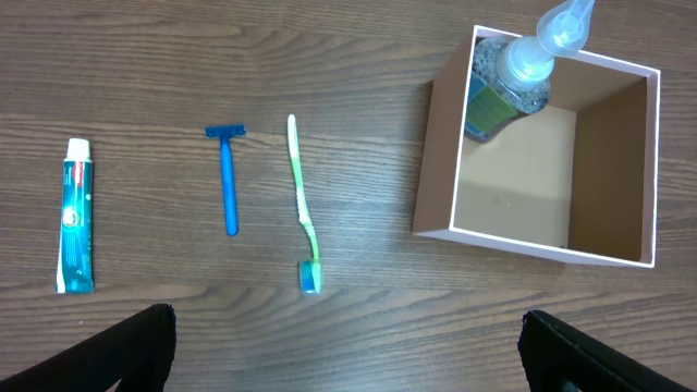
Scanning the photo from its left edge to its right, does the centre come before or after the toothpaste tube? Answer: after
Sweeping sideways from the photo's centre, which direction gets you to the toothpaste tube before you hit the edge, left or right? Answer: left
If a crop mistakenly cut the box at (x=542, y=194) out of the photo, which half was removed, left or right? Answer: right
